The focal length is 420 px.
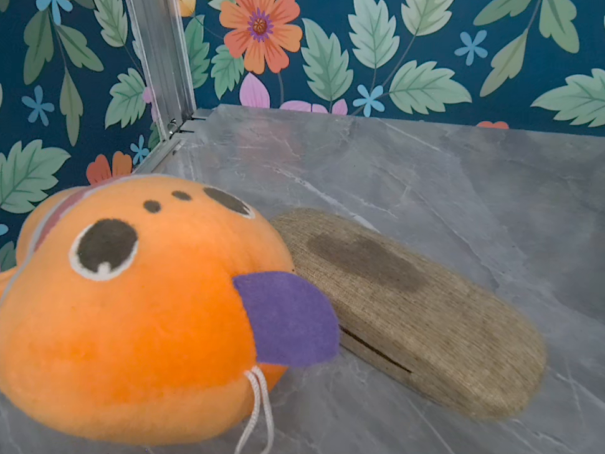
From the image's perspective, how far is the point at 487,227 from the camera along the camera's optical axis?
30.2 cm

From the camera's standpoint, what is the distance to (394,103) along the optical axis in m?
0.448

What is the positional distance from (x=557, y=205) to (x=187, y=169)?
0.305m

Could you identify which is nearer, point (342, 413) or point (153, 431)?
point (153, 431)

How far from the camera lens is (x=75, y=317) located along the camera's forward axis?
130mm

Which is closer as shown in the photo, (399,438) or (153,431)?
(153,431)

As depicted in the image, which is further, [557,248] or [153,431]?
[557,248]

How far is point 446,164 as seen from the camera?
37.1cm

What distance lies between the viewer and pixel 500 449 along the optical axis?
18.4cm

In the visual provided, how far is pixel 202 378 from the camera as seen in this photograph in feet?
0.431

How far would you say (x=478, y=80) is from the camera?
0.412 m

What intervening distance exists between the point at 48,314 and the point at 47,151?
9.75 inches

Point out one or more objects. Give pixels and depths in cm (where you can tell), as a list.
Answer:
- tan glasses case (412, 307)
- orange plush toy (127, 321): 12.9 cm

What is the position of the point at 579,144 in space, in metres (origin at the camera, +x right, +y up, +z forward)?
(0.255, 0.069, 0.397)

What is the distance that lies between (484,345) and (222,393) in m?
0.118

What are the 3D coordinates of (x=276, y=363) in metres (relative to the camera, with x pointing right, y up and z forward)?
(-0.010, -0.045, 0.145)

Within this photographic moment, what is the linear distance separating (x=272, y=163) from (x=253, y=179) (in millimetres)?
28

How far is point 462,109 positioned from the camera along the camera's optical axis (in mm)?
430
